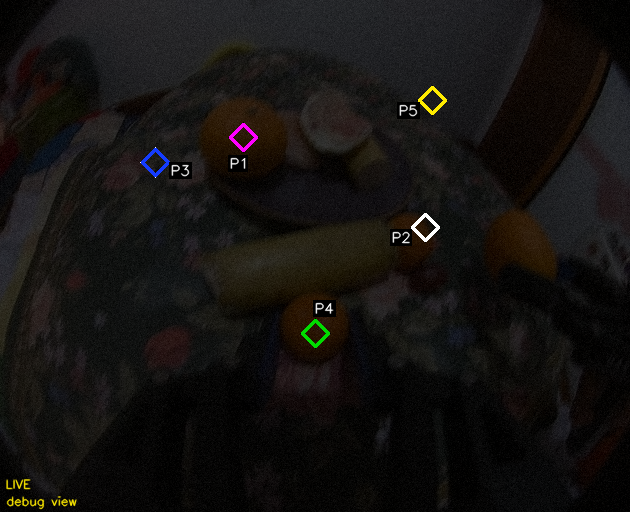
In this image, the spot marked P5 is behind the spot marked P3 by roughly 49.1 inches.
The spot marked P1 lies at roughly 5.5 inches from the camera.
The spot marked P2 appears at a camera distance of 6.0 inches.
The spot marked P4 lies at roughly 4.0 inches from the camera.
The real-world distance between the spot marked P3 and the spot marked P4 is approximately 7.7 inches.
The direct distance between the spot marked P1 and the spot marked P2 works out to 5.3 inches.
